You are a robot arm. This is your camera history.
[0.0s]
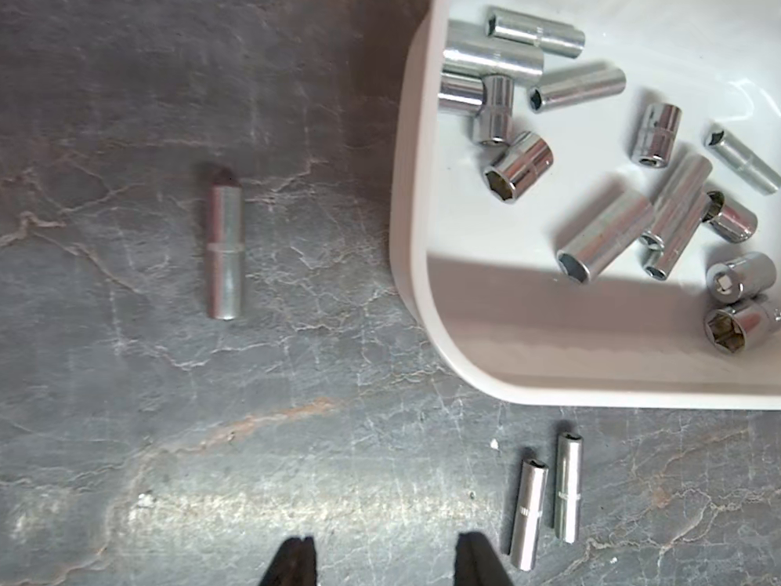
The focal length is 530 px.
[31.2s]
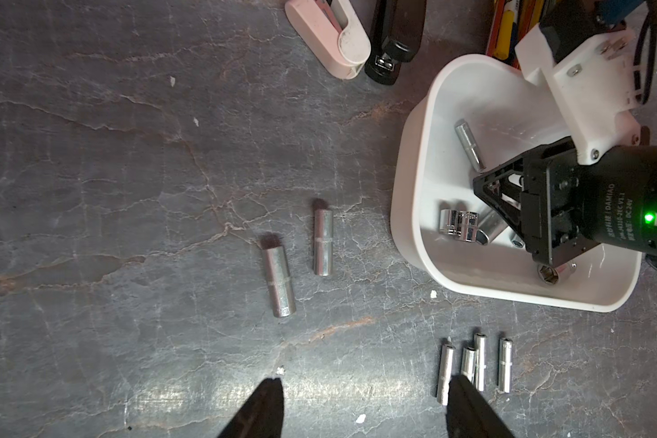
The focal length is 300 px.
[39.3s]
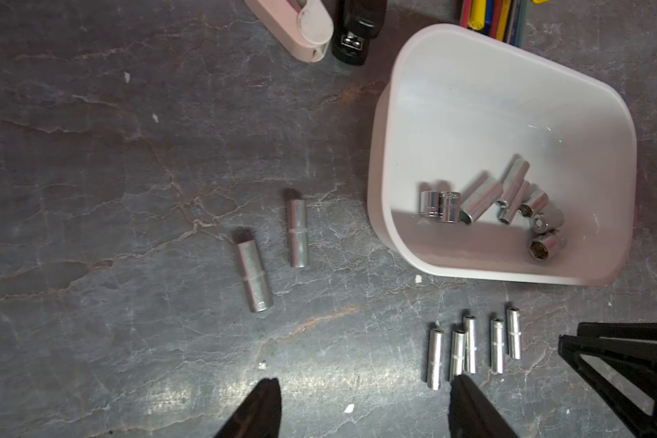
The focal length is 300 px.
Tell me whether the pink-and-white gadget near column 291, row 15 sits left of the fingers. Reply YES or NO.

YES

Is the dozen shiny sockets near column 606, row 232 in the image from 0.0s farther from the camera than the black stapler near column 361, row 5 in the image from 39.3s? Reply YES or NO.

YES

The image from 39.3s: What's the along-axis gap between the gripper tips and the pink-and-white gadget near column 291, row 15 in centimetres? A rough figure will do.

19cm

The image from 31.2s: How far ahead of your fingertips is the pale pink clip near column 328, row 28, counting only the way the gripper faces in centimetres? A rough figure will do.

20cm

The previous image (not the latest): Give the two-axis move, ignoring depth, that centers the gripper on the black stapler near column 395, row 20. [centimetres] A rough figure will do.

2cm to the right and 11cm up

